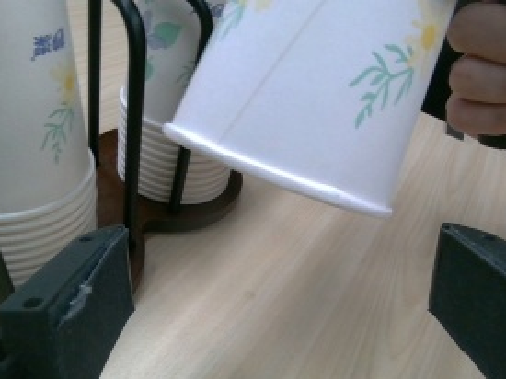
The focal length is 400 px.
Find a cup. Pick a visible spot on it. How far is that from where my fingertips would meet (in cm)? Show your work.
Where the fingertips would meet: at (279, 243), depth ≈ 11.2 cm
Cup: at (300, 105), depth ≈ 8.9 cm
Forward = object depth − fingertip depth = 8.9 − 11.2 = -2.3 cm
Right of the fingertips ≈ 0.3 cm
Down from the fingertips ≈ -3.2 cm
Total distance = √(forward² + right² + down²) = √((-2.3)² + 0.3² + (-3.2)²) = 4.0 cm
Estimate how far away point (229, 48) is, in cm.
9.4
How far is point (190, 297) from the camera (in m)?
0.207
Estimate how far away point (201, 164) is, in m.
0.223
